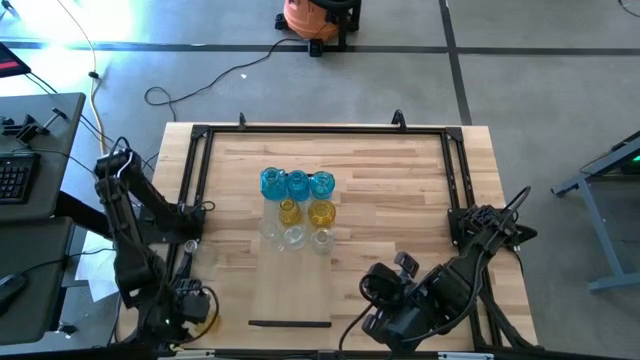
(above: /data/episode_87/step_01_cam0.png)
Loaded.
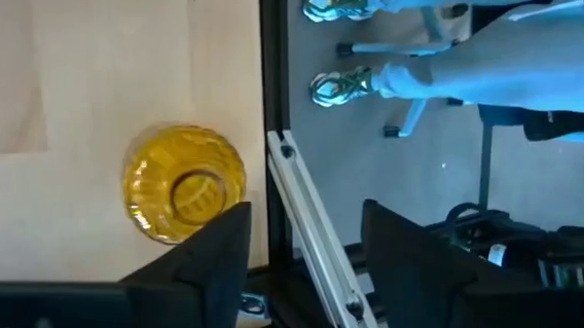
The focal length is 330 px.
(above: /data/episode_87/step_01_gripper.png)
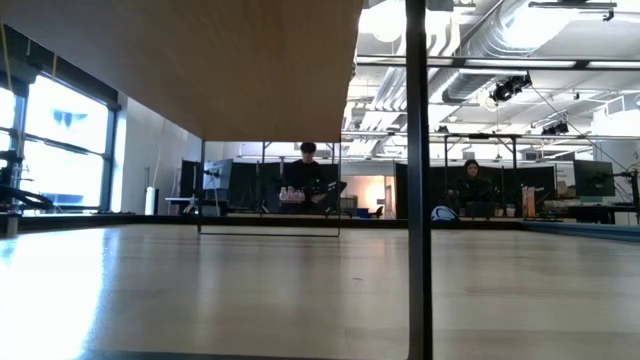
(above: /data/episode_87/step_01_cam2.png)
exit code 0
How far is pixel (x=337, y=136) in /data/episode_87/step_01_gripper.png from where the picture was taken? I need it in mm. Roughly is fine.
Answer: 1293 millimetres
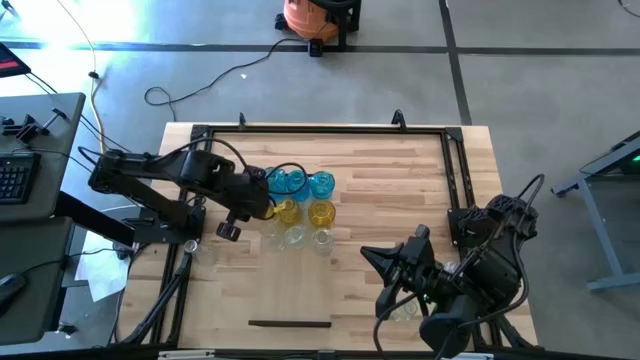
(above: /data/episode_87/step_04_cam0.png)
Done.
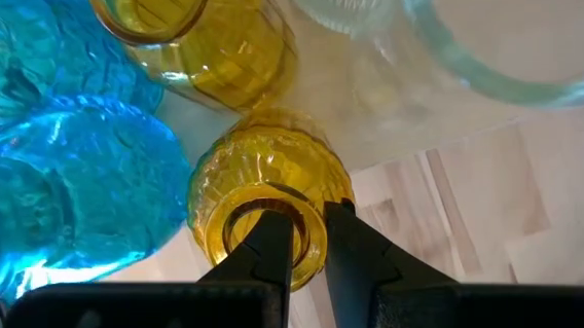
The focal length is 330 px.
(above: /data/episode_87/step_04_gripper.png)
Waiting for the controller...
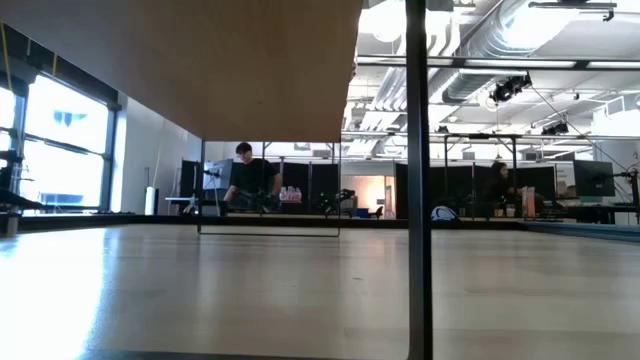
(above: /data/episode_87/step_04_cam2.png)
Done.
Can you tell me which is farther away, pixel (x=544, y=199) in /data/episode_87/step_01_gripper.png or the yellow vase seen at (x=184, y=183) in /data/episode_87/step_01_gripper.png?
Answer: Pixel (x=544, y=199) in /data/episode_87/step_01_gripper.png
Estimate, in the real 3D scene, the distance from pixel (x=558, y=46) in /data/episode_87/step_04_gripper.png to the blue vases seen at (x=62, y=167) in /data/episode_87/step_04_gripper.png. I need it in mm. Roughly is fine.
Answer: 237 millimetres
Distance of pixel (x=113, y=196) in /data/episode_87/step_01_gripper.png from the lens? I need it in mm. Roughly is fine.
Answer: 215 millimetres
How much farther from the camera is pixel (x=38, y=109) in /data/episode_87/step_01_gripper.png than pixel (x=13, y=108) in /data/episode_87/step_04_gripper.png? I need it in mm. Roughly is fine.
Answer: 71 millimetres
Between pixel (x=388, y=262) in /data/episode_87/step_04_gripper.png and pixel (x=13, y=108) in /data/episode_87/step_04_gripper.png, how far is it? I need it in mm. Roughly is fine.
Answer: 139 millimetres
